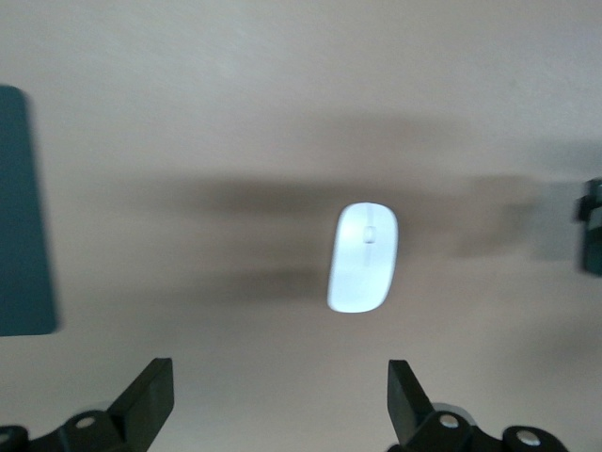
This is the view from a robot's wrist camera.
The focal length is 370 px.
Estimate how much forward motion is left before the fingertips come level with the mouse near [364, 253].
1: 11 centimetres
2: 17 centimetres
=> 2
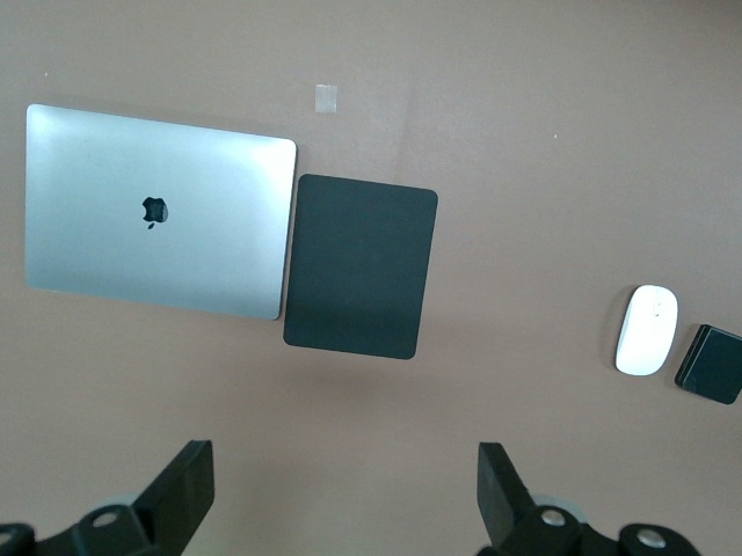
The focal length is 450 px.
Estimate how much forward motion is left before the fingertips come level with the silver laptop near [160, 213].
1: 56 centimetres
2: 136 centimetres
3: 36 centimetres
4: 87 centimetres
=> 3
